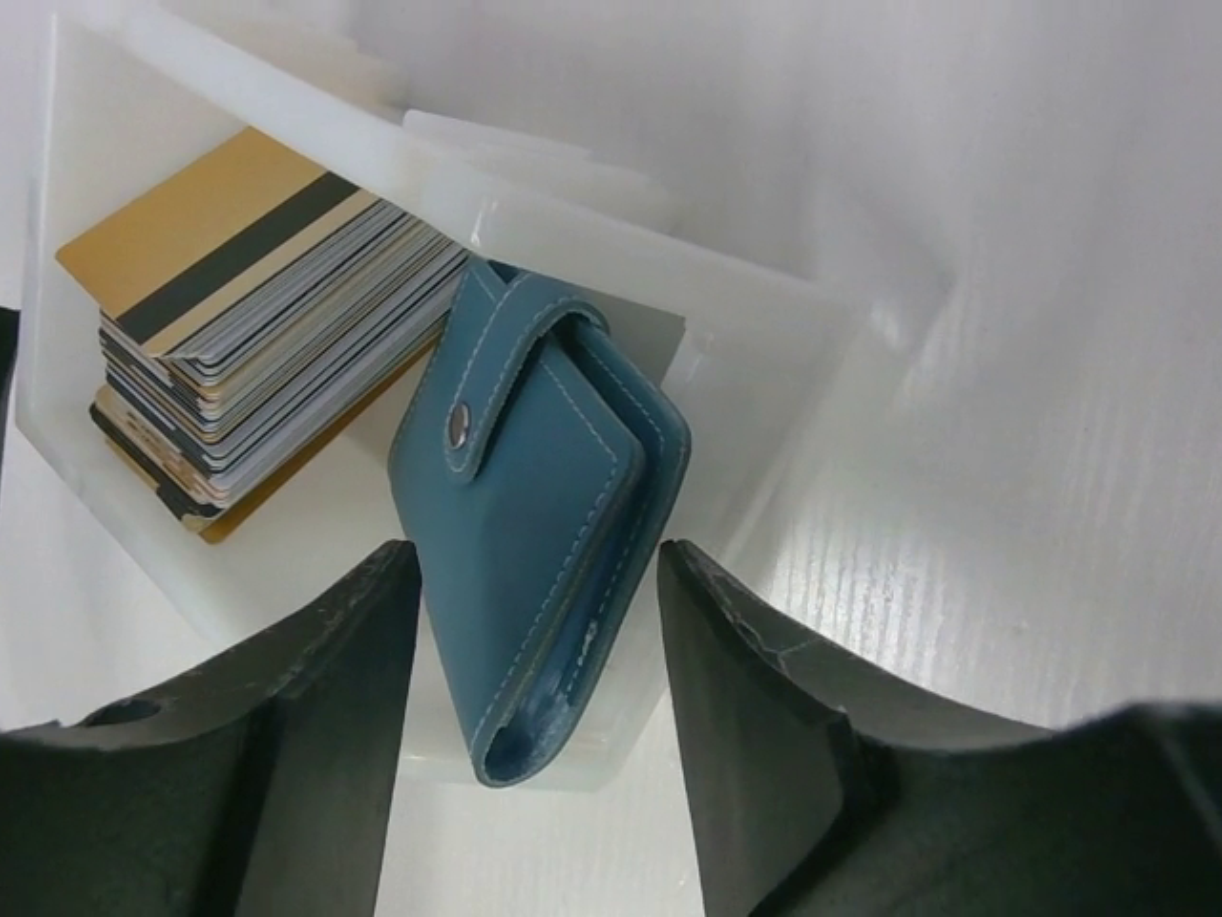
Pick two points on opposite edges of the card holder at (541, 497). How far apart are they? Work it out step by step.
True size ≈ 7.8 cm
Opposite edges: (445, 678), (601, 316)
Size in the image = √((601 - 445)² + (678 - 316)²) = 394 px
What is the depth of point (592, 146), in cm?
19.2
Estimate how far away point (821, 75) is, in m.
0.16
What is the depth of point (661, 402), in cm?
13.5
